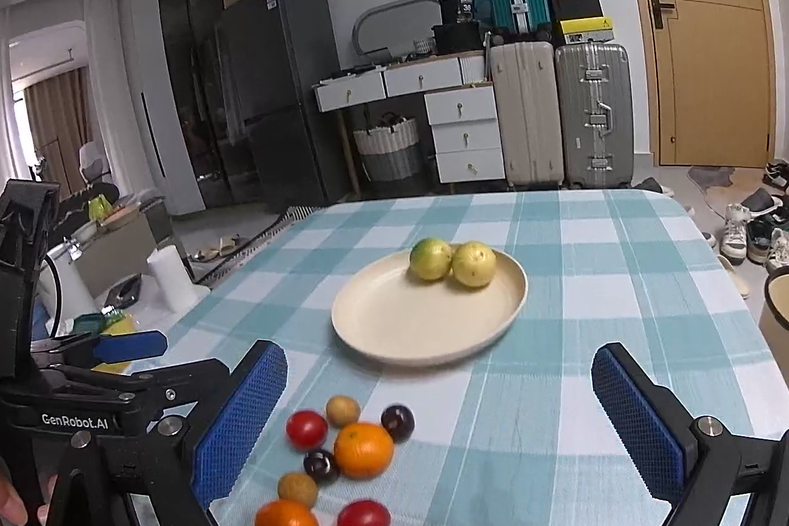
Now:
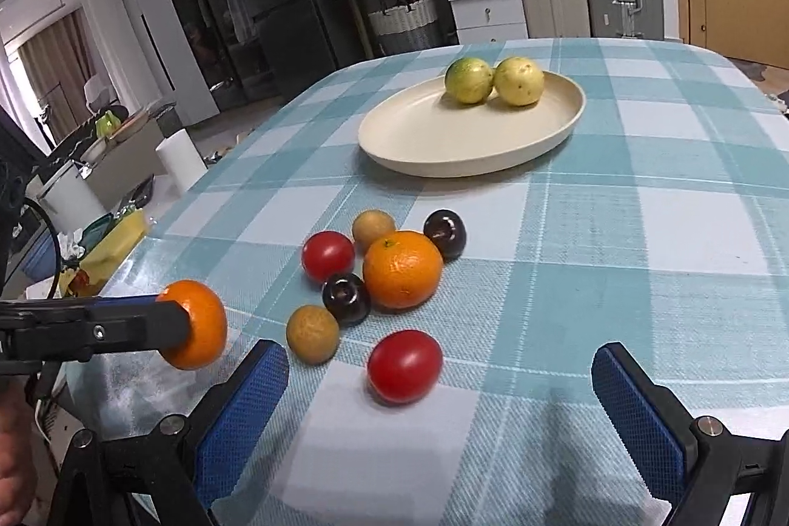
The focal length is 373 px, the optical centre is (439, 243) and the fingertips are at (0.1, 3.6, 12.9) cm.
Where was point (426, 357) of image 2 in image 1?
[378, 518]
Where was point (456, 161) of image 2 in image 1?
[410, 358]
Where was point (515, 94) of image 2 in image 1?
[469, 279]
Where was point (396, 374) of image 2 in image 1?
out of view
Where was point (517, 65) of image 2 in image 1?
[472, 252]
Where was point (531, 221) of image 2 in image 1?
[468, 411]
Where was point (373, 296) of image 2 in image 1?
[341, 467]
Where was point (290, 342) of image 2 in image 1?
[282, 497]
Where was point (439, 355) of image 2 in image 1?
[389, 516]
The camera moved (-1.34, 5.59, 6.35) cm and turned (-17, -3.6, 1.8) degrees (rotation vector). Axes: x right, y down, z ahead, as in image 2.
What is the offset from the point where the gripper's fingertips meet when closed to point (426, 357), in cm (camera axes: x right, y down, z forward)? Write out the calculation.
Same point in image 1: (378, 518)
Lens distortion: too large to triangulate
Depth: about 14.4 cm
Right of the camera = (x - centre x) * depth / focal length = (426 - 439) * 14.4 / 373 = -0.5 cm
Down from the camera = (y - centre y) * depth / focal length = (357 - 243) * 14.4 / 373 = 4.4 cm
Offset = (right, down, depth) - fingertips = (-0.5, 4.4, 14.4) - (0.1, 3.6, 12.9) = (-0.6, 0.8, 1.5) cm
Between the fingers? maybe
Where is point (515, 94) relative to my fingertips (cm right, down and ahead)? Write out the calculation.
Same point in image 1: (469, 279)
Lens distortion: too large to triangulate
Depth: about 31.0 cm
Right of the camera: about 6.8 cm
Down from the camera: about -13.3 cm
Offset = (right, down, depth) - fingertips = (6.8, -13.3, 31.0) - (0.1, 3.6, 12.9) = (6.7, -16.9, 18.1) cm
Between the fingers? no
